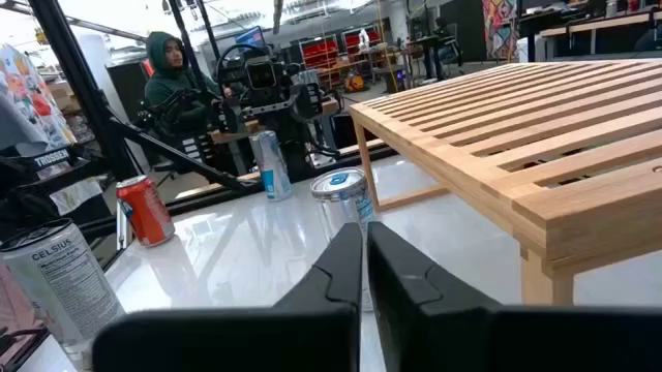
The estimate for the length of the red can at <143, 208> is 12.4 cm.
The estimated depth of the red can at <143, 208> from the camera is 58.3 cm.
